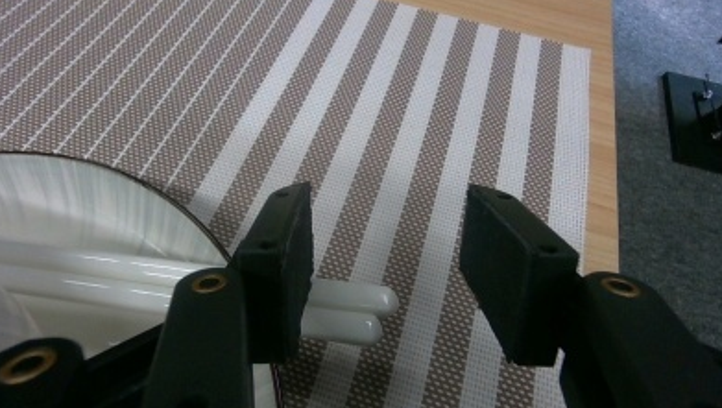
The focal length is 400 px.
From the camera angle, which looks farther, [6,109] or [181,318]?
[6,109]

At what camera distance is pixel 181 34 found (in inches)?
7.77

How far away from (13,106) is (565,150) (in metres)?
0.243

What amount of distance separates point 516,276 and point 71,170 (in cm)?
13.0

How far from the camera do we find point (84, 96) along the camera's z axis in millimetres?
174

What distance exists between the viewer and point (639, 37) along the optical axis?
1.162 metres

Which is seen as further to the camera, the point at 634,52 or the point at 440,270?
the point at 634,52

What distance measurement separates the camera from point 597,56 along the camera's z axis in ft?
0.697

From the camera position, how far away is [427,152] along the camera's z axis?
173 mm

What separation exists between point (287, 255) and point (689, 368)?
0.199 feet

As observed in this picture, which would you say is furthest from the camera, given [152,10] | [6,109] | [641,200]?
[641,200]

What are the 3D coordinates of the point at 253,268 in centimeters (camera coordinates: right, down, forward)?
(-1.9, 1.2, 7.1)

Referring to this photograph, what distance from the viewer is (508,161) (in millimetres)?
174

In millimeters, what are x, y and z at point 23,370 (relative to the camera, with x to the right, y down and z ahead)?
(-44, 22, 51)

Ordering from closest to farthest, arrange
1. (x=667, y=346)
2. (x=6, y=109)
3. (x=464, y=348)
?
(x=667, y=346), (x=464, y=348), (x=6, y=109)

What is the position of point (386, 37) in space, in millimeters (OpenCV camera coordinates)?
(13, -86, 206)

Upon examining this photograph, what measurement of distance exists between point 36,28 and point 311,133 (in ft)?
0.501

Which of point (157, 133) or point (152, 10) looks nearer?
point (157, 133)

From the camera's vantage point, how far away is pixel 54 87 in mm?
175

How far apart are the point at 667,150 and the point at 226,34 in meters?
1.123

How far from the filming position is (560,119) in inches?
7.41

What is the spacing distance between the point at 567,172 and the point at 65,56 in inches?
9.33

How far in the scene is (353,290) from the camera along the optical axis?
111 millimetres
